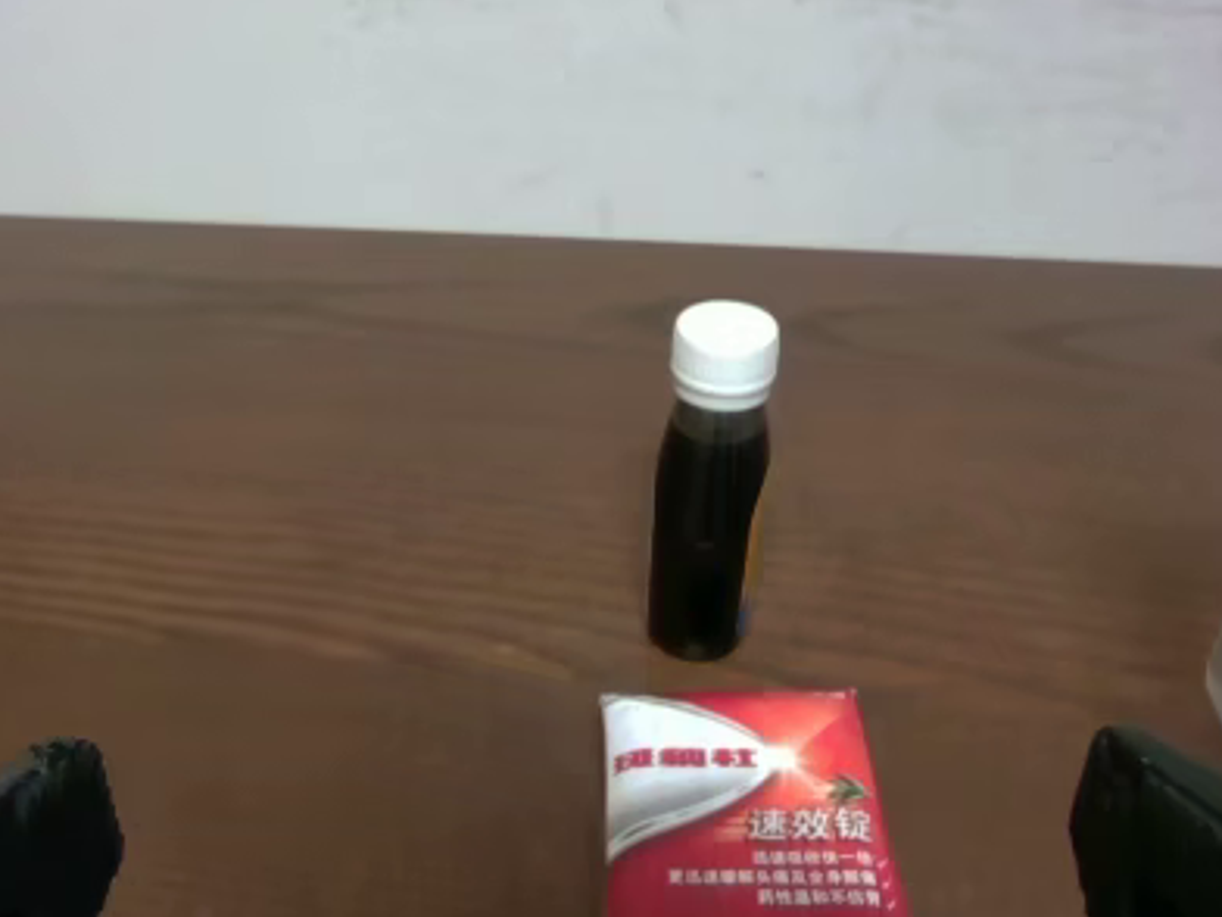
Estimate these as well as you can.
- open gripper how much for the white cap? No need to be exact. Tell me briefly.
- Just about 28 mm.
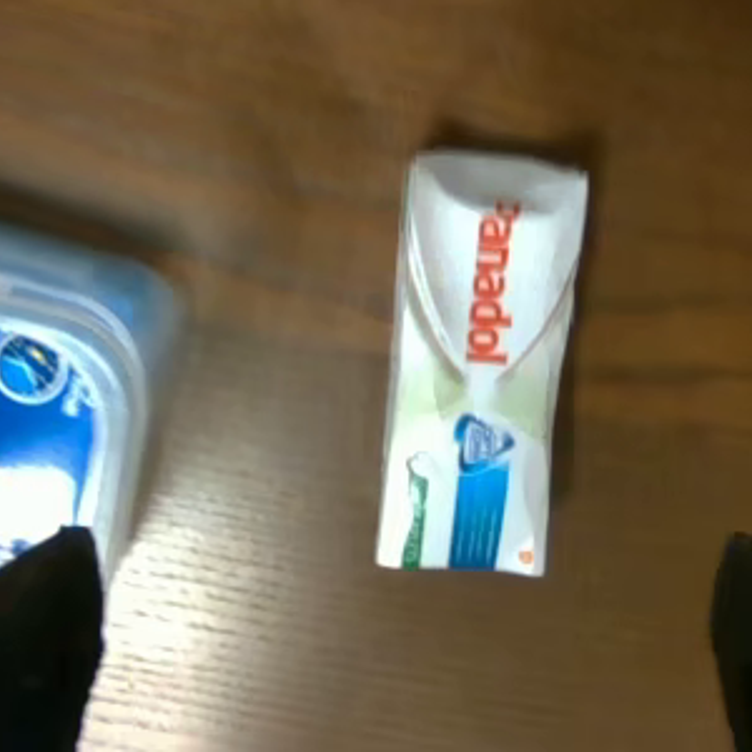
- open gripper how much for the white Panadol box? No need to be exact. Tell me briefly.
- Just about 48 mm.
